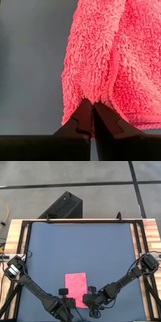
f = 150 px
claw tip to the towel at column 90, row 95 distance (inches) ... 0.6
